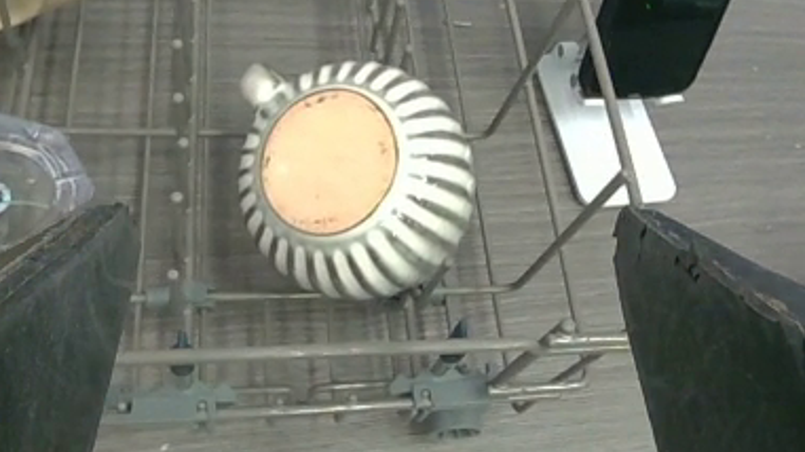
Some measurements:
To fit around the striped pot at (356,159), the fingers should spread 96 millimetres.
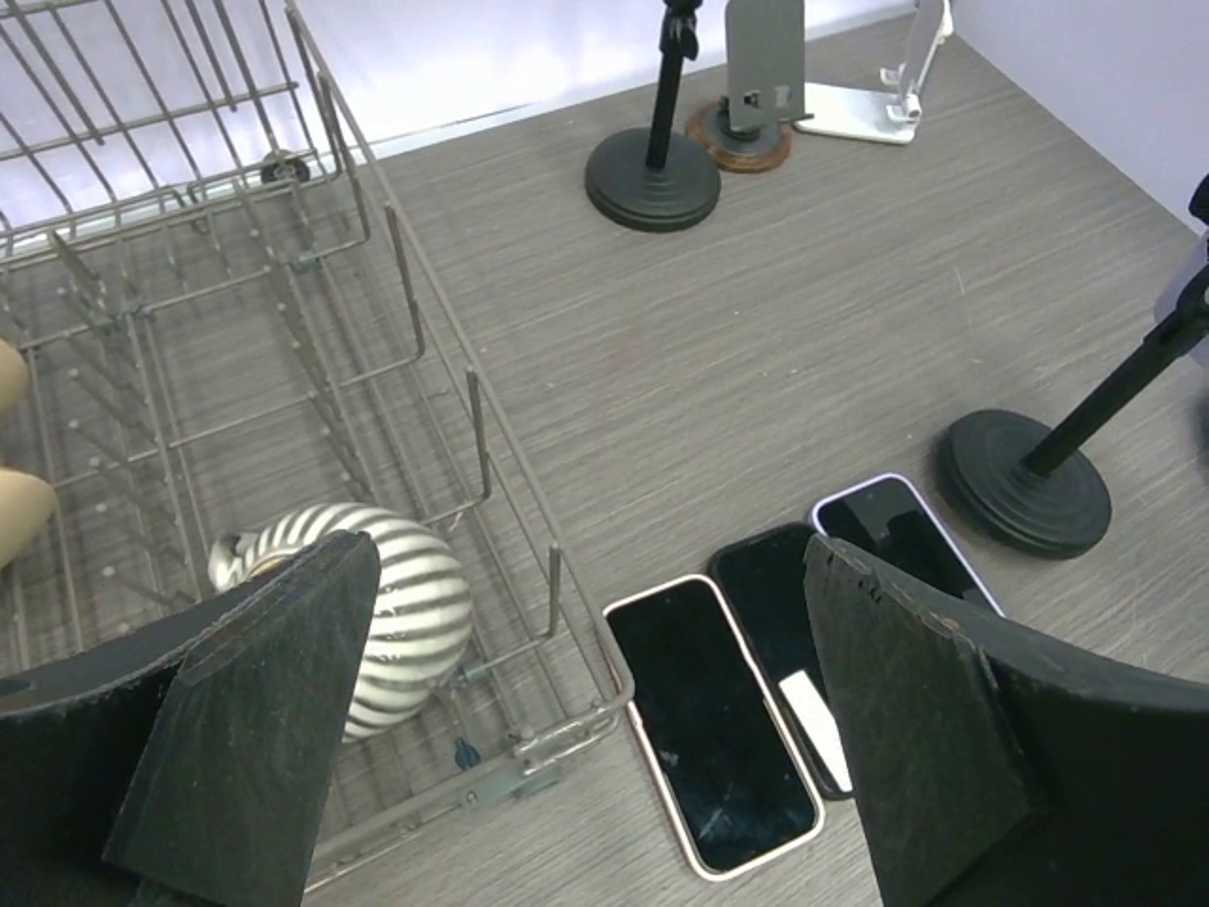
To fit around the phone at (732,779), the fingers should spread 75 millimetres.
